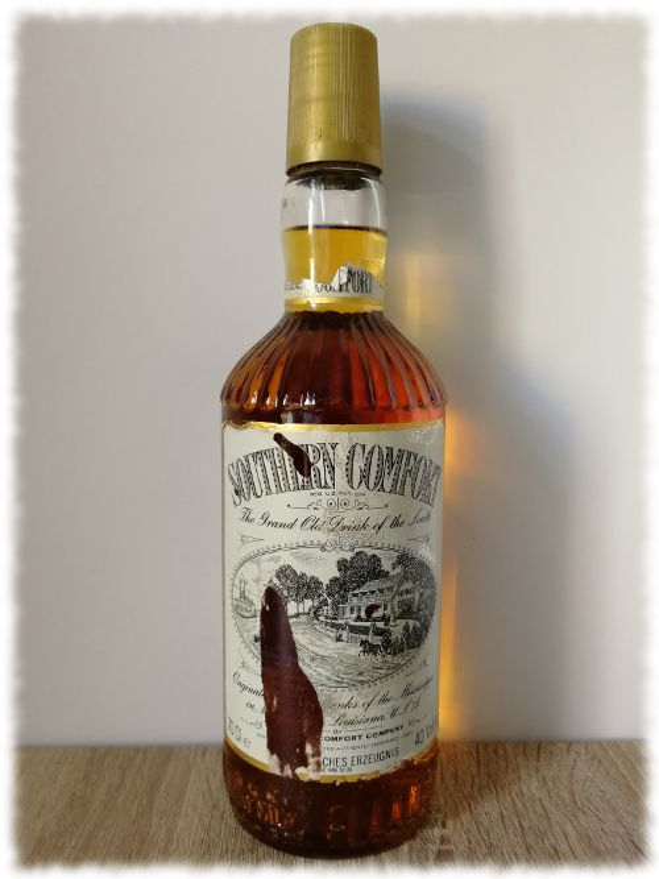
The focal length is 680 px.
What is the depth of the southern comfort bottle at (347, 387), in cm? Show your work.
Opposite edges: (332, 26), (332, 853)
True span ≈ 31.5 cm
Span in the image = 853 - 26 = 827 px
Depth = focal length · true span / span in the image = 680 · 31.5 / 827 = 25.9 cm
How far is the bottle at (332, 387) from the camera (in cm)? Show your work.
Opposite edges: (332, 26), (332, 853)
True span ≈ 31.5 cm
Span in the image = 853 - 26 = 827 px
Depth = focal length · true span / span in the image = 680 · 31.5 / 827 = 25.9 cm
